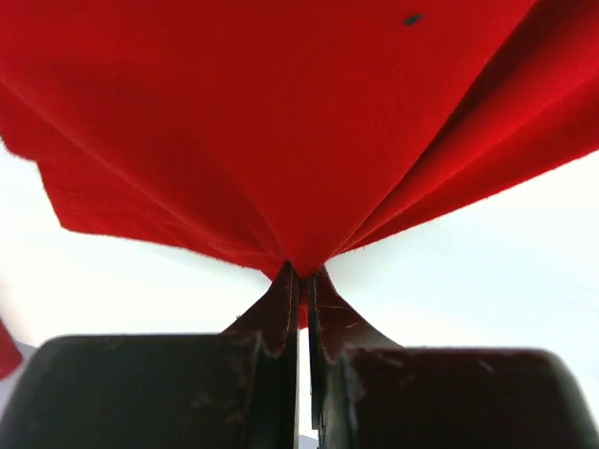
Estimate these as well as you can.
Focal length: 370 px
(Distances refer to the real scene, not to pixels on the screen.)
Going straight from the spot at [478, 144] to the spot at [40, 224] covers 19.1 centimetres.
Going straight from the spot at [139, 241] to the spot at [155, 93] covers 7.8 centimetres.
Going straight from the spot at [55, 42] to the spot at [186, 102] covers 3.9 centimetres.
